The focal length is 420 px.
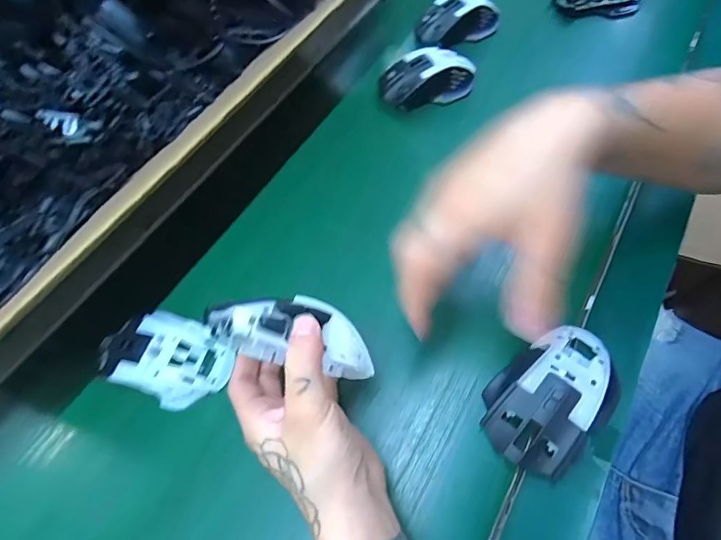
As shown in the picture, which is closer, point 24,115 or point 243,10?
point 24,115

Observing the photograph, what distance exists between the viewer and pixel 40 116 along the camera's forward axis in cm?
36.0

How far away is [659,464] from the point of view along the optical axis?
37.1 centimetres

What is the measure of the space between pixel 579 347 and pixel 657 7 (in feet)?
2.327

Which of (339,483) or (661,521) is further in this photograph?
(661,521)

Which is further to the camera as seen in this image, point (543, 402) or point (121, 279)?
point (121, 279)

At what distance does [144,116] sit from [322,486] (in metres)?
0.337

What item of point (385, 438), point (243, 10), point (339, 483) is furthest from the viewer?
point (243, 10)

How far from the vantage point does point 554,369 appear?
0.947 ft

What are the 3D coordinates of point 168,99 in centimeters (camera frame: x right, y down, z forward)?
(-17.8, -16.0, 41.8)

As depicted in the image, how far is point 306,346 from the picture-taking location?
0.819ft

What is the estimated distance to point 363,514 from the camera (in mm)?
234

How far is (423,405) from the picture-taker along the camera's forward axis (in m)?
0.324

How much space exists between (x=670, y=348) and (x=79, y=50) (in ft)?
2.064

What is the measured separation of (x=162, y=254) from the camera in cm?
47.5

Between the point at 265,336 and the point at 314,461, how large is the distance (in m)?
0.076

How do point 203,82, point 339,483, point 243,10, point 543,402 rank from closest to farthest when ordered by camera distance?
point 339,483
point 543,402
point 203,82
point 243,10

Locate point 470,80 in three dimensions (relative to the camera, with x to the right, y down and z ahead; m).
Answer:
(0.128, -0.219, 0.480)

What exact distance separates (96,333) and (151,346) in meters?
0.132

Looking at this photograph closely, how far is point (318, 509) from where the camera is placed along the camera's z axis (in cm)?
23.4

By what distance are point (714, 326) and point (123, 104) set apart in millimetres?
835

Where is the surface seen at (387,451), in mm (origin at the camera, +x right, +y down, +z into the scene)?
(21, 137, 318)

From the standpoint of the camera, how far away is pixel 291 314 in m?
0.269
